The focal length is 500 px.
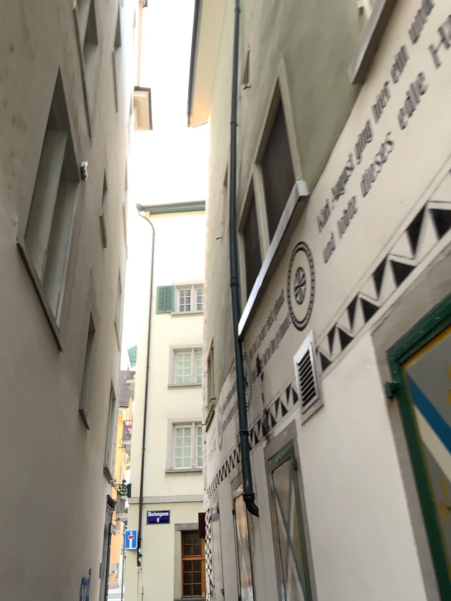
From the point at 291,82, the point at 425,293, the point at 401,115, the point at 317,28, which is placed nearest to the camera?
the point at 425,293

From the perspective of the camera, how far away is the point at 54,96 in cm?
433

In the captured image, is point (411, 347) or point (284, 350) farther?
point (284, 350)

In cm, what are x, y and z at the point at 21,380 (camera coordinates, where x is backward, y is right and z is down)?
(-346, -141, 56)

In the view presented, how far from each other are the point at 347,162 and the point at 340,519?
84.8 inches

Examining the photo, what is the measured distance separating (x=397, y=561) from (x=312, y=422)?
1359 mm

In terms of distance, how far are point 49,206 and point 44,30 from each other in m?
1.51

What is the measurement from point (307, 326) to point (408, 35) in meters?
2.06

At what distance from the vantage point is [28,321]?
140 inches

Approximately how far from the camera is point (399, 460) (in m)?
2.30

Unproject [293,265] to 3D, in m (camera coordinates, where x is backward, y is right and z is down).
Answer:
(-4.14, 0.55, -0.28)

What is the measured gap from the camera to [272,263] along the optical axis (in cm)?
483

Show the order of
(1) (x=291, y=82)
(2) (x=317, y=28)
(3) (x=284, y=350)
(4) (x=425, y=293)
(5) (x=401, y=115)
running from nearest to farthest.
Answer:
1. (4) (x=425, y=293)
2. (5) (x=401, y=115)
3. (2) (x=317, y=28)
4. (1) (x=291, y=82)
5. (3) (x=284, y=350)

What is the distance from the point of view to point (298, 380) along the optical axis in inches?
154

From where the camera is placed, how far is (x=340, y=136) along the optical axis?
3.12 meters

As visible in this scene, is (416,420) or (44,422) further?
(44,422)

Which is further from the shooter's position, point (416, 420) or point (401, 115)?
point (401, 115)

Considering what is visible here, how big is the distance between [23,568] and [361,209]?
3.64 meters

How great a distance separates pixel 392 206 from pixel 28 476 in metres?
3.41

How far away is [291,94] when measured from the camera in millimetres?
4000

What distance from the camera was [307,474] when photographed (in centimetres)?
372

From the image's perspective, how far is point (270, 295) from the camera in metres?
4.93

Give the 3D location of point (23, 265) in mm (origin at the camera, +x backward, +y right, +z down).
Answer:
(-3508, -1411, -234)
